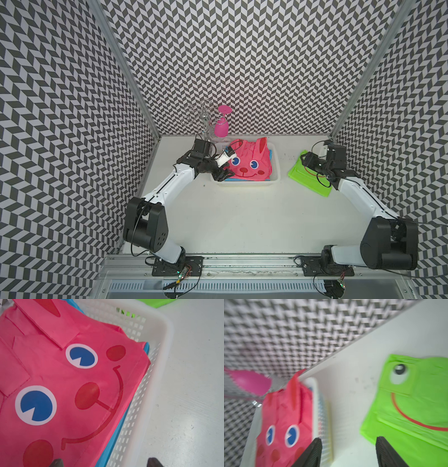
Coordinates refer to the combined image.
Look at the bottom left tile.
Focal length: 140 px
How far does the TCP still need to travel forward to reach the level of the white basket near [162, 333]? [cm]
17.9 cm

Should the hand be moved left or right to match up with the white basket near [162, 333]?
Right

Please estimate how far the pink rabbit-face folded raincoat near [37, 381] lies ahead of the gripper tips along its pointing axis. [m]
0.105 m

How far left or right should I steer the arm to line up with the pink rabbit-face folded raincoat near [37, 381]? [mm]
Left by 74 mm

